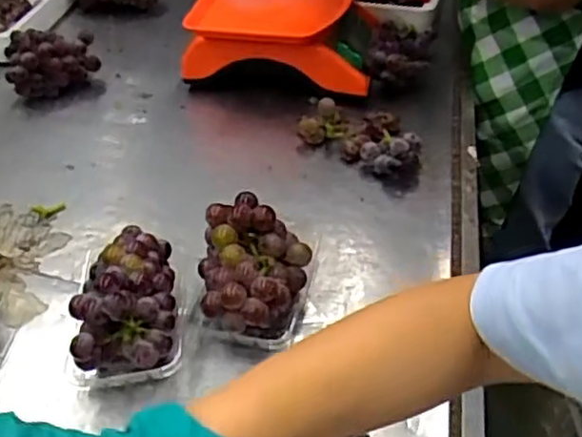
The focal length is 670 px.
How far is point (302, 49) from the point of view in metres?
1.043

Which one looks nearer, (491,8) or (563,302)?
(563,302)

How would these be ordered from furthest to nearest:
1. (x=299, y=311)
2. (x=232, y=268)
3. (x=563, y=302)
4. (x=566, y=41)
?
(x=566, y=41), (x=299, y=311), (x=232, y=268), (x=563, y=302)

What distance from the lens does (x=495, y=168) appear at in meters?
1.182

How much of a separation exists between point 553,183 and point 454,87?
0.799 feet

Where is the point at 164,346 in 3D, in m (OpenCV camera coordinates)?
(-0.124, 0.125, 0.652)

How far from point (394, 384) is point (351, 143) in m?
0.683

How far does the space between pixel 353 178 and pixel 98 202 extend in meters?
0.359

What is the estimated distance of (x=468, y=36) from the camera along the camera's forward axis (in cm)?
109.9

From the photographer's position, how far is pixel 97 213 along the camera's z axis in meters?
0.900

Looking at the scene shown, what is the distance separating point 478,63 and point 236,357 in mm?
664

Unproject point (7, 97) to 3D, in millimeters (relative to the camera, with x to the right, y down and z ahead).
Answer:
(-492, -209, 1139)

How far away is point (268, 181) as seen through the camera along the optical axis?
95.3 centimetres

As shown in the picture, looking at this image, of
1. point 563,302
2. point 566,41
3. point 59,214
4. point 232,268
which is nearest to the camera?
point 563,302

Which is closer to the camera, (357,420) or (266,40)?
(357,420)

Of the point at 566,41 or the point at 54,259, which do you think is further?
the point at 566,41

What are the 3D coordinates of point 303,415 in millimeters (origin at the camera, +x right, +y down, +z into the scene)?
(6, 90, 309)

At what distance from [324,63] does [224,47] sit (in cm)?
16.7

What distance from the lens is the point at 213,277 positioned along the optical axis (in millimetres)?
689

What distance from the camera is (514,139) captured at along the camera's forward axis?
112.7 centimetres

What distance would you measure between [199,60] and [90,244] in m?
0.415

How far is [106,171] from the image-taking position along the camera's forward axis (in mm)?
954

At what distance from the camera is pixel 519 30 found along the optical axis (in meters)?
1.026
